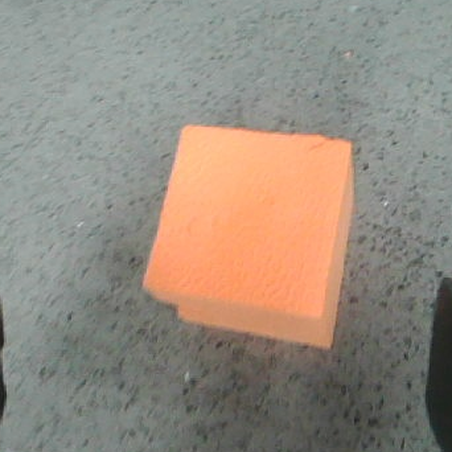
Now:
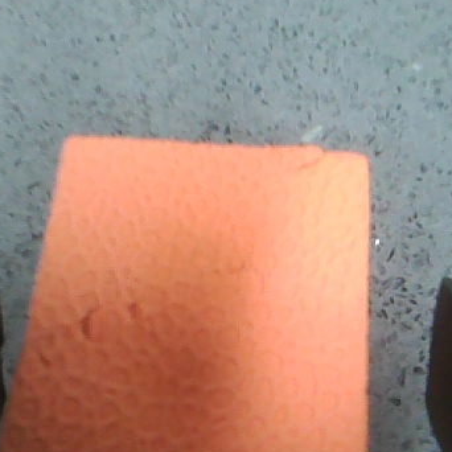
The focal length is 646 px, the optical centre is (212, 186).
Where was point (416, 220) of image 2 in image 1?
[415, 190]
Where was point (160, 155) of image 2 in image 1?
[234, 140]
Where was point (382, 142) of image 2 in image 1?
[399, 135]
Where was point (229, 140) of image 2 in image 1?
[290, 130]
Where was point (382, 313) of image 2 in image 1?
[383, 249]
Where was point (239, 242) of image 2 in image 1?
[272, 190]
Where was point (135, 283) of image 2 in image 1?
[215, 208]
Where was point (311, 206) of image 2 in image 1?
[314, 173]
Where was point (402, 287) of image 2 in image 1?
[398, 233]
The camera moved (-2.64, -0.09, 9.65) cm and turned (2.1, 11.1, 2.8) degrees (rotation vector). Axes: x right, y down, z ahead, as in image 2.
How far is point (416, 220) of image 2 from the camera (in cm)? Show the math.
In image 1: (415, 190)
Lens distortion: small
With the camera's turn undone = (415, 190) rotated by (-2.1, -11.1, -2.8) degrees = (284, 207)
Disparity in x = 284 − 416 = -132 px
Pixels from centre = 284 − 212 = 72 px
Depth = (focal length × move right − pixels from centre × move ahead) ÷ disparity = (646 × (-2.64) − 72 × 9.65) ÷ (-132) = (-1705.44 − 694.8) ÷ (-132) = -2400.24 ÷ (-132) = 18.2 cm
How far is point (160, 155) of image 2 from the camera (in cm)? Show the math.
In image 1: (234, 140)
Lens distortion: small
With the camera's turn undone = (234, 140) rotated by (-2.1, -11.1, -2.8) degrees = (106, 165)
Disparity in x = 106 − 160 = -54 px
Pixels from centre = 106 − 212 = -106 px
Depth = (focal length × move right − pixels from centre × move ahead) ÷ disparity = (646 × (-2.64) − (-106) × 9.65) ÷ (-54) = (-1705.44 − (-1022.9)) ÷ (-54) = -682.54 ÷ (-54) = 12.6 cm
